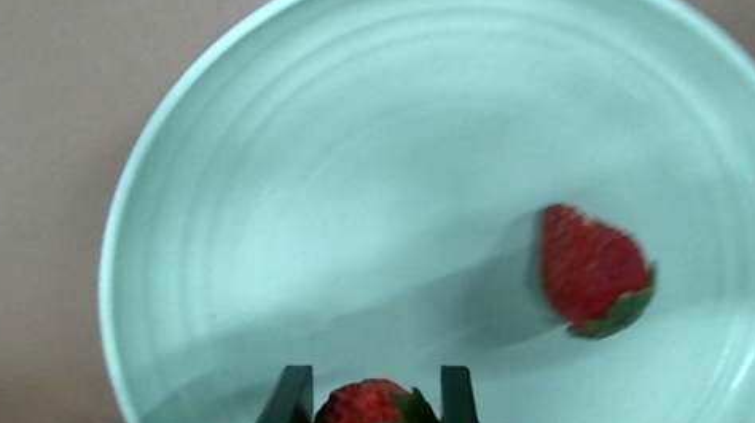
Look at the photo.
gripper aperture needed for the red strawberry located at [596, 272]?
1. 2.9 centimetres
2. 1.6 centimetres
1.
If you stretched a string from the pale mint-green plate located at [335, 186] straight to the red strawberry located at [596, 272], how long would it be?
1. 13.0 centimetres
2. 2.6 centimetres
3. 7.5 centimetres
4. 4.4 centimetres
3.
